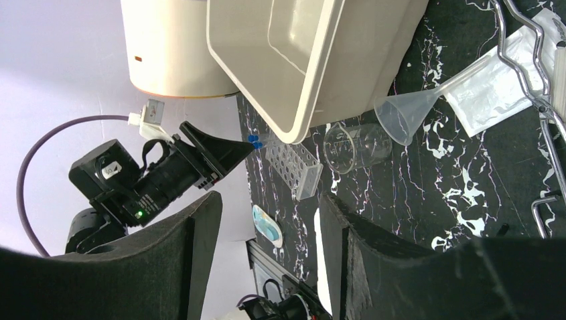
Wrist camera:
Can you tell me whether the funnel at (407, 113) or the white packet at (495, 86) is closer to the camera?
Should be the white packet.
Is distance camera to the spot at (37, 79) smaller than 60 inches? (Y/N)
Y
Can you tell how far the spot at (350, 223) is from the camera?
I'd say 3.8 inches.
If I drew a straight line from the white packet at (495, 86) to the funnel at (407, 113), how long would it be?
Around 2.9 inches.
What's the range from the camera to the spot at (295, 153)?
22.1 inches.
depth of the spot at (323, 280)
The depth is 21.3 inches.
